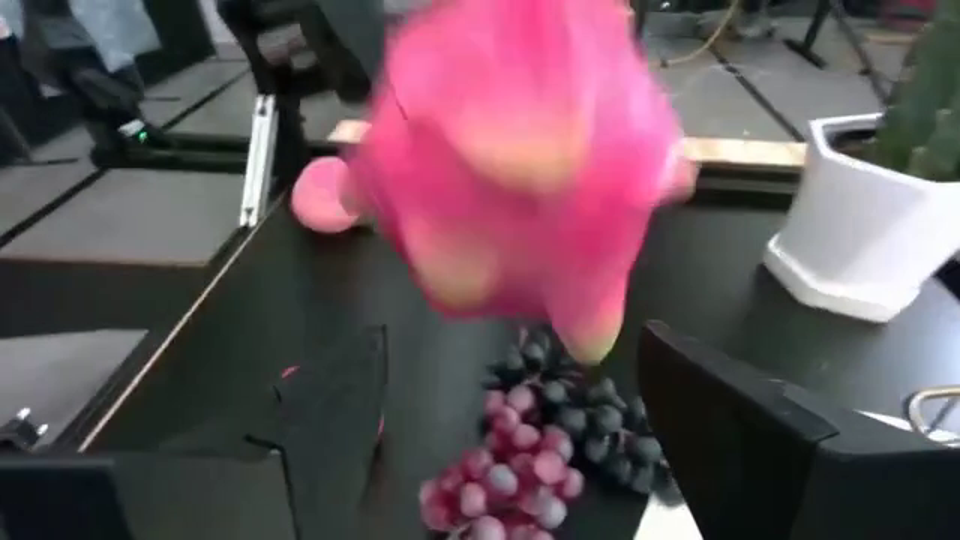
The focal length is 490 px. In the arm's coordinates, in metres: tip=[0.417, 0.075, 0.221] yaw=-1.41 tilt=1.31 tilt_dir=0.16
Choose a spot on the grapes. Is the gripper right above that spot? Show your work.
Grapes: pixel (516, 435)
Where the gripper would land: below the image
Offset right in the image ≈ 0.013 m
Offset up in the image ≈ 0.103 m
Image right, in the arm's axes = (cos(yaw), sin(yaw)) = (cos(-1.41), sin(-1.41)) = (0.160, -0.987)
Image up, in the arm's axes = (-sin(yaw), cos(yaw)) = (0.987, 0.160)
Move = offset right × image right + offset up × image up = 0.013 × (0.160, -0.987) + 0.103 × (0.987, 0.160) = (0.104, 0.004) m
Goal = tip + move = (0.417, 0.075) + (0.104, 0.004) = (0.521, 0.079) m
Length of the move = √(0.104² + 0.004²) = 0.104 m
Lined up (within 0.02 m)? 0.104 ≥ 0.02, so no
